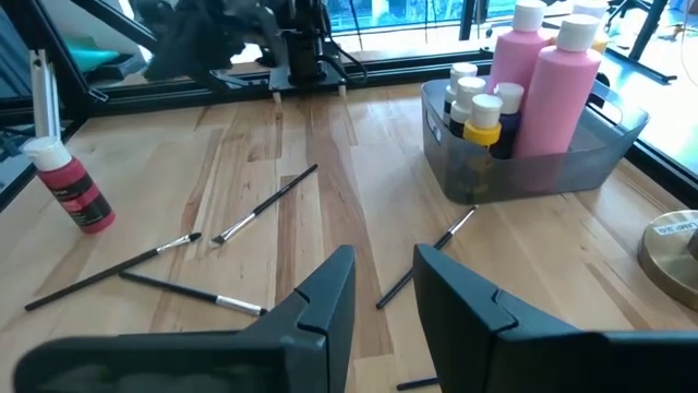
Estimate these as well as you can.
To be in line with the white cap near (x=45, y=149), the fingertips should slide 28.3 cm to the left.
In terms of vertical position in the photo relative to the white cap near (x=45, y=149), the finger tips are further down.
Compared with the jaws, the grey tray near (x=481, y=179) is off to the right.
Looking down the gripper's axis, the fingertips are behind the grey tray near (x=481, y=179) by 23.1 cm.
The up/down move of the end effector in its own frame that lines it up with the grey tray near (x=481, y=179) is 4.9 cm down.
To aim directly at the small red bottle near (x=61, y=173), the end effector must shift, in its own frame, down.
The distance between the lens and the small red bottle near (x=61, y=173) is 31.9 cm.
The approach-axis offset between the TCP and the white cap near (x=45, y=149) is 20.4 cm.
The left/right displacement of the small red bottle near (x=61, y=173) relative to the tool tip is 28.0 cm to the left.
